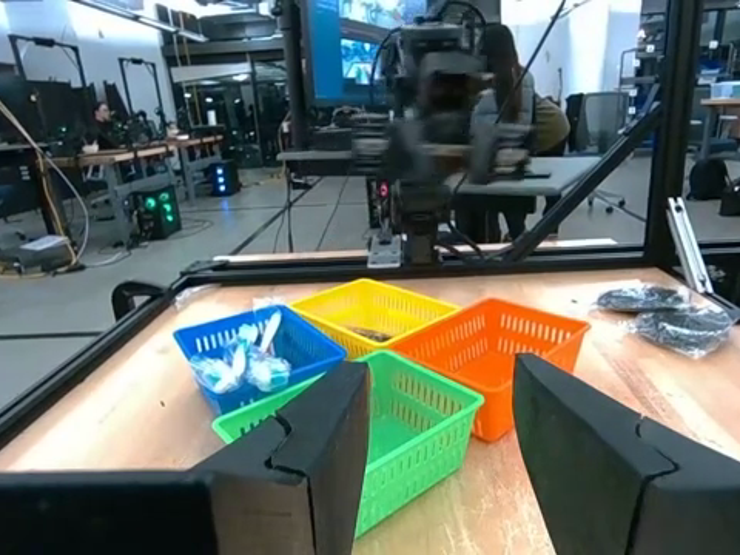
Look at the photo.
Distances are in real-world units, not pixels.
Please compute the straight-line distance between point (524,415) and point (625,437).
0.03 m
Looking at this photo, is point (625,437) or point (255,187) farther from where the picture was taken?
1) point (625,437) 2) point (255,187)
2
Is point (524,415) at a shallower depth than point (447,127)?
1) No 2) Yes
2
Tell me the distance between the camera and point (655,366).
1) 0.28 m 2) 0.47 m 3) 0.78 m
2
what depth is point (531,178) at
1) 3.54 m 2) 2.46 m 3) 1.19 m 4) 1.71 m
3
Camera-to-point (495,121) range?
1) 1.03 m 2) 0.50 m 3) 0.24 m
2
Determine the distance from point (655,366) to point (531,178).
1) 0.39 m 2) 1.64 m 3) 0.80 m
3
